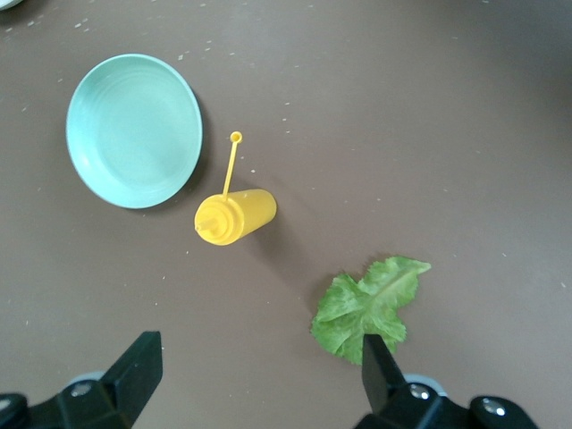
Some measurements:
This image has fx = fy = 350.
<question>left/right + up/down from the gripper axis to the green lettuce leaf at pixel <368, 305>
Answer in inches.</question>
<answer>Right by 4.5 in, down by 3.3 in.</answer>
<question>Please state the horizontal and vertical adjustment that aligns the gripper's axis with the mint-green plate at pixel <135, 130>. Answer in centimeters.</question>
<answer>Left by 19.6 cm, up by 14.0 cm.</answer>
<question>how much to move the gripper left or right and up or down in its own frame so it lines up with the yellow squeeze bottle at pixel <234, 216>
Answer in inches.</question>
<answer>Left by 1.4 in, up by 1.6 in.</answer>
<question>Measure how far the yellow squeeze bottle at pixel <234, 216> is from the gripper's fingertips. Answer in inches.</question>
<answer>6.5 in.</answer>
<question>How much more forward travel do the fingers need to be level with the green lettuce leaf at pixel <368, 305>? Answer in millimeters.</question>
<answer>260 mm.</answer>
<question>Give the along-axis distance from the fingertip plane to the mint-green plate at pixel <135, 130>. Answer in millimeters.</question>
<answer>329 mm.</answer>
